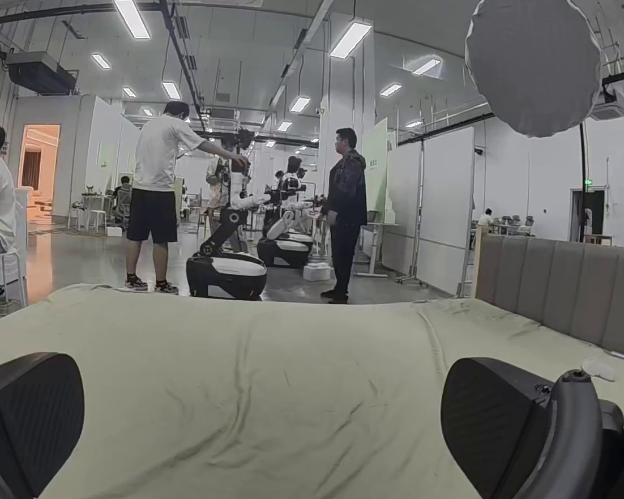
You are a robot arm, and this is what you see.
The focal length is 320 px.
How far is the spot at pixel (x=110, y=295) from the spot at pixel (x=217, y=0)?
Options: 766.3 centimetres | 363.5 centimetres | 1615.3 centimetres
363.5 centimetres
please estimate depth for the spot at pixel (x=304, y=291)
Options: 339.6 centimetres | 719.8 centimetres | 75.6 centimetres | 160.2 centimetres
339.6 centimetres
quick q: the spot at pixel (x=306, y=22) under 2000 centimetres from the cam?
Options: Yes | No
Yes
